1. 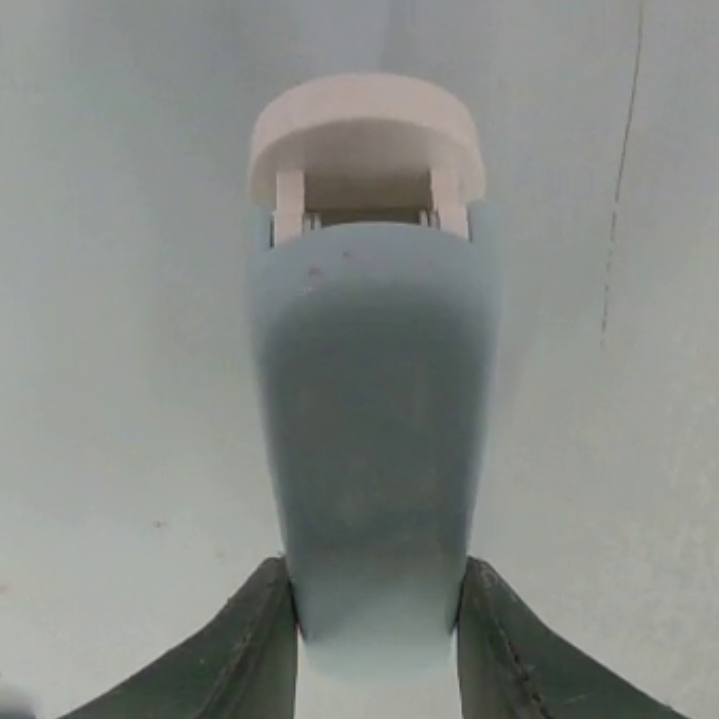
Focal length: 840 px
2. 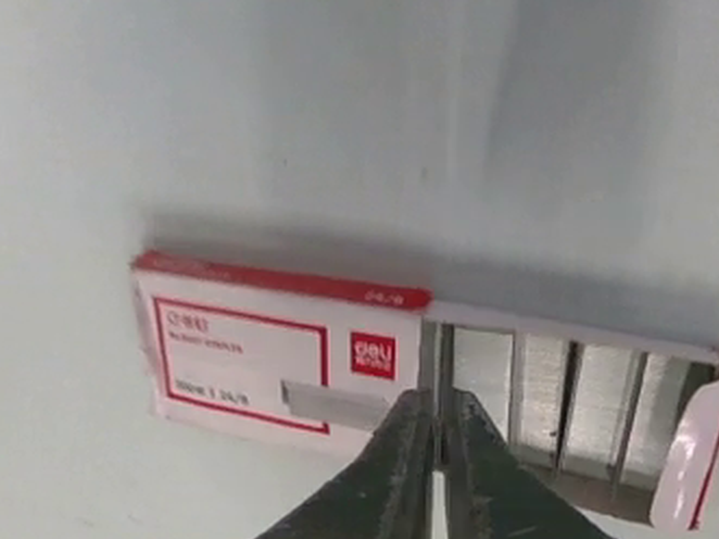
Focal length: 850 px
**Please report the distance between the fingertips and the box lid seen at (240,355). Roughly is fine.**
~6 cm.

